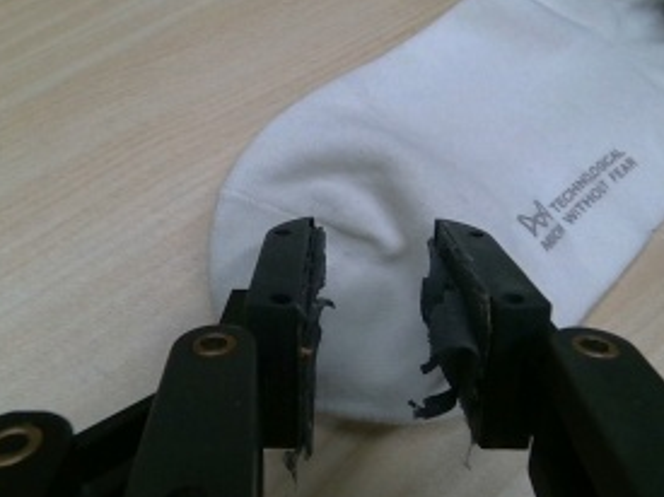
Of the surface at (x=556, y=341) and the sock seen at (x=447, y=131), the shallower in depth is the surface at (x=556, y=341).
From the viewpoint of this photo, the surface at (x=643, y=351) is 12 centimeters away.
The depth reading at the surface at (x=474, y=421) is 8 centimeters.
